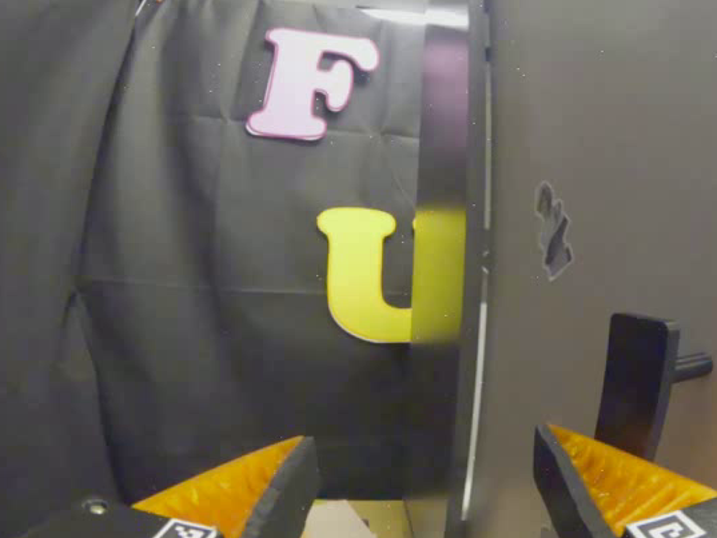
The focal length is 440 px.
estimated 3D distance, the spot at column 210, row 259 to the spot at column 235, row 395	33.2 cm
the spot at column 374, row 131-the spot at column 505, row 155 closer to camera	the spot at column 505, row 155
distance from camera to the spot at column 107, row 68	75.1 cm
